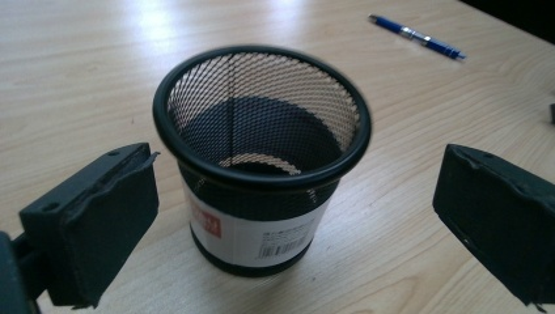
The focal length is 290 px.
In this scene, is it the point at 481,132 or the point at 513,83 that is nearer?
the point at 481,132

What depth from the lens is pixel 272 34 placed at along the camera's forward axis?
0.37 m

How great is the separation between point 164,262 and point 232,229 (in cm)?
6.7

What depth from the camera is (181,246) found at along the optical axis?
6.88 inches

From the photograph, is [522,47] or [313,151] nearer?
[313,151]

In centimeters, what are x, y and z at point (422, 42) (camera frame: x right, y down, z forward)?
(20.3, -16.1, 39.6)

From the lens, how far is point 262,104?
16.9 centimetres

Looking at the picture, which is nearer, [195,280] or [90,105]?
[195,280]

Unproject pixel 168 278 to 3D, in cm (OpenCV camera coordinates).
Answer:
(-6.3, 6.9, 16.2)

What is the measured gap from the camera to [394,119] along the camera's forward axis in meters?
0.28

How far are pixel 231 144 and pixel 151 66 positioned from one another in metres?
0.17

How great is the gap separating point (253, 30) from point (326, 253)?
297mm

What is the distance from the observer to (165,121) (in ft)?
0.37

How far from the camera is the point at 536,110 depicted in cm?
32.3

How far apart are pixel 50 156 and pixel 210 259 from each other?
145mm

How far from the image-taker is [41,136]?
21.6cm

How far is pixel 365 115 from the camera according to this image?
0.12 meters
